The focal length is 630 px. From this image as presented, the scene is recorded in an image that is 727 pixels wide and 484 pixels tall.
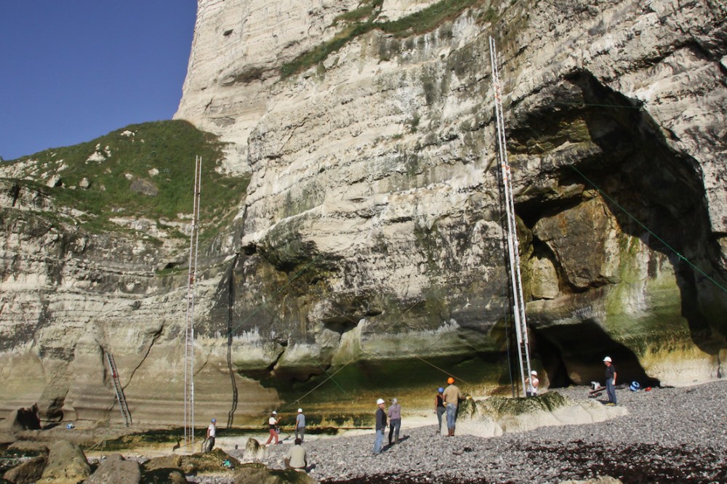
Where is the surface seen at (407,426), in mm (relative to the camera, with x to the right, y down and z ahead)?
(1146, 4800, 16422)

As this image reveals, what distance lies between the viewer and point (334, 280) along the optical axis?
18719 mm

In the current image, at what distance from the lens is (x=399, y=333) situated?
17.1 metres

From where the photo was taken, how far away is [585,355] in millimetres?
16250

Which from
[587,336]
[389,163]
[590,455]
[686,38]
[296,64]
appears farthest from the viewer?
[296,64]

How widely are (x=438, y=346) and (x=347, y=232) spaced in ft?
14.3

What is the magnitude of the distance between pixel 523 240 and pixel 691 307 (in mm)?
4368

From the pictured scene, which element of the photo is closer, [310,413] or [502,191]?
[502,191]

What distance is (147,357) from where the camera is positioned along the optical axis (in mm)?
24000

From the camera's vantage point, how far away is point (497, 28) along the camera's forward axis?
17.8 m

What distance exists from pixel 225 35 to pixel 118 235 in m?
25.1

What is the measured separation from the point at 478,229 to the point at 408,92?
18.0 ft

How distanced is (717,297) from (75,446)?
14.9 meters

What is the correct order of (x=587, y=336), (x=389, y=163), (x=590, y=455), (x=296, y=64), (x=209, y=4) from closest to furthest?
(x=590, y=455) < (x=587, y=336) < (x=389, y=163) < (x=296, y=64) < (x=209, y=4)

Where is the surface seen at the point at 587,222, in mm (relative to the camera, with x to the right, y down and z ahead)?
(5675, -487, 15953)

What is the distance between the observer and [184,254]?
2966 cm

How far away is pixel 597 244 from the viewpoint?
15750 mm

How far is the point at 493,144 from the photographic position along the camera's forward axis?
54.6 ft

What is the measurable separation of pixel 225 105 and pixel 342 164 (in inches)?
1134

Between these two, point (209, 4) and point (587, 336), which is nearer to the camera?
point (587, 336)

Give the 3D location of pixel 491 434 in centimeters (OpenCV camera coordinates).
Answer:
(236, 357, 1166)

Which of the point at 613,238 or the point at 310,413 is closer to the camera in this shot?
the point at 613,238

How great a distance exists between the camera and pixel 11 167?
1511 inches
